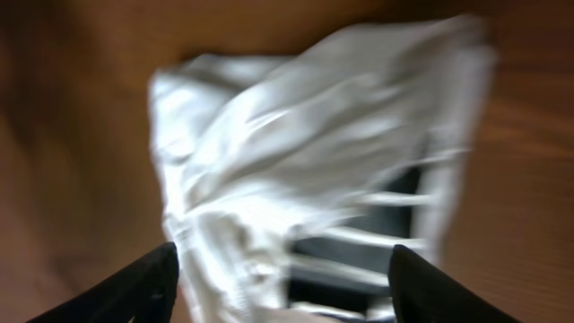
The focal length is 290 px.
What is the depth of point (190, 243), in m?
0.24
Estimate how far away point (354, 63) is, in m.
0.18
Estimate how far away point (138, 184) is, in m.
0.28
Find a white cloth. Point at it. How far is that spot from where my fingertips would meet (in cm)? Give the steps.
Where the fingertips would meet: pixel (283, 267), depth ≈ 9.5 cm
White cloth: pixel (285, 133), depth ≈ 19.4 cm
Forward = object depth - fingertip depth = 19.4 - 9.5 = 9.9 cm
Right of the fingertips ≈ 0.1 cm
Down from the fingertips ≈ -5.3 cm
Straight-line distance = sqrt(forward^2 + right^2 + down^2) = sqrt(9.9^2 + 0.1^2 + (-5.3)^2) = 11.2 cm
